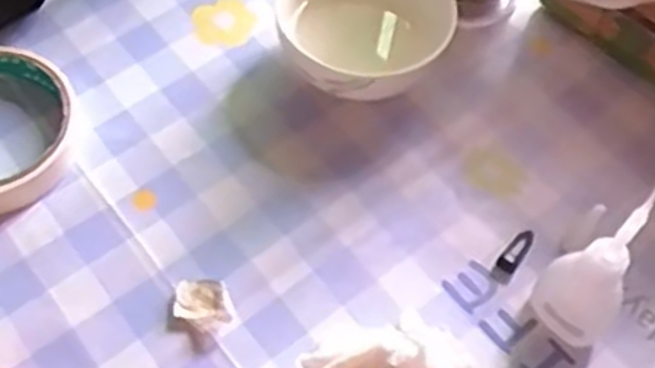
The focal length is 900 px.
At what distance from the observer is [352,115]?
46.5 cm

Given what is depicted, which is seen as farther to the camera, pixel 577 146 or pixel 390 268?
pixel 577 146

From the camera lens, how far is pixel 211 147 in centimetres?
44.8

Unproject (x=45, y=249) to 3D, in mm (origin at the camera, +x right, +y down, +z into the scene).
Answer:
(-130, 30, 413)

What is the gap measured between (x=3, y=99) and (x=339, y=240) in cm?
18.7

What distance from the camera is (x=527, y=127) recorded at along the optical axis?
47.6 centimetres

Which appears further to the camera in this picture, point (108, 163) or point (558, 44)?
point (558, 44)

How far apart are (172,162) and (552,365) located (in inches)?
7.85

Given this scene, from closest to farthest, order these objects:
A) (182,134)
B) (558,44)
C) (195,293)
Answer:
(195,293) → (182,134) → (558,44)

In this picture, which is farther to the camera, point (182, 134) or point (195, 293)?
point (182, 134)

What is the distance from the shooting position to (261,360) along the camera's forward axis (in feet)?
1.299

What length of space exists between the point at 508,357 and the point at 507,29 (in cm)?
19.2

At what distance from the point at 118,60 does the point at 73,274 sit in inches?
4.97

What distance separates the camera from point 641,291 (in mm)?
430

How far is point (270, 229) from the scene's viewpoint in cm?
43.0

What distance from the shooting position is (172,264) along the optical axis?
417 millimetres

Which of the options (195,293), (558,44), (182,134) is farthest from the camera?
(558,44)

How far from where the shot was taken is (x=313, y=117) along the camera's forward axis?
0.463 m

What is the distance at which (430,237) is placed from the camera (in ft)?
1.428

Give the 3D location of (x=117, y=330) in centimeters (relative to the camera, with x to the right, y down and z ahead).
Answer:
(-9.3, 6.4, 39.8)

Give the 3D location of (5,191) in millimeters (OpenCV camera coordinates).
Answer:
(-150, 3, 413)

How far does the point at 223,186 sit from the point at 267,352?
8.6 centimetres

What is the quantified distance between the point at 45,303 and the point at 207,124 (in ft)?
0.391
